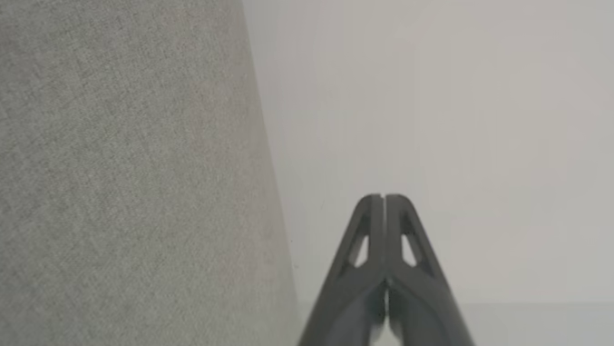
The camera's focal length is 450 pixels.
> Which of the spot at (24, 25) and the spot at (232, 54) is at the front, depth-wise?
the spot at (24, 25)
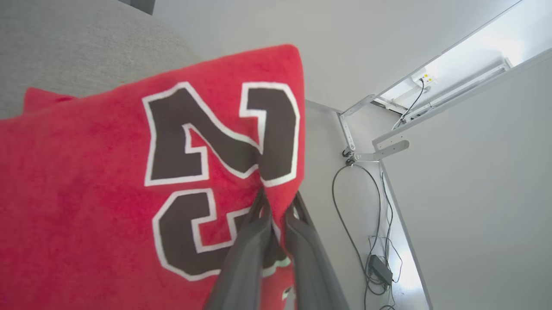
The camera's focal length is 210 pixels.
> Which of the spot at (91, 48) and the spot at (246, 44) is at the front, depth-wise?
the spot at (91, 48)
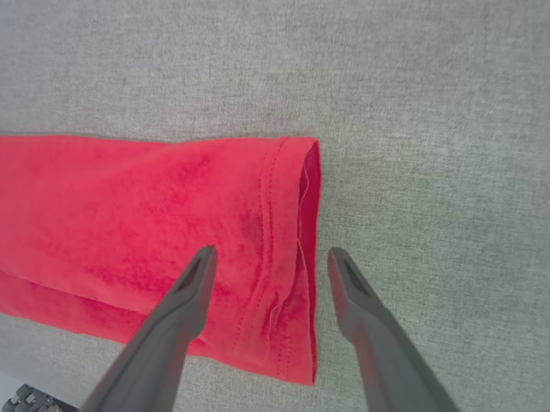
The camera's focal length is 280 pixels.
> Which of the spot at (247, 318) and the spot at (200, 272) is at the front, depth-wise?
the spot at (200, 272)
